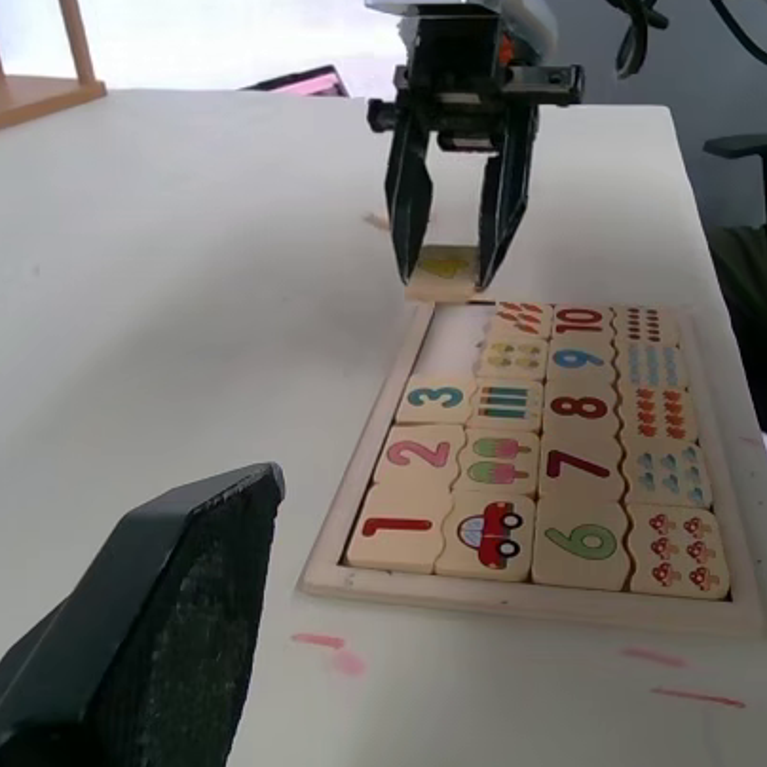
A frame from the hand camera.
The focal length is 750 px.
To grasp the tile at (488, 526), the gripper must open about 1.1 in.
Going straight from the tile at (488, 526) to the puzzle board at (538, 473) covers 1.2 in.
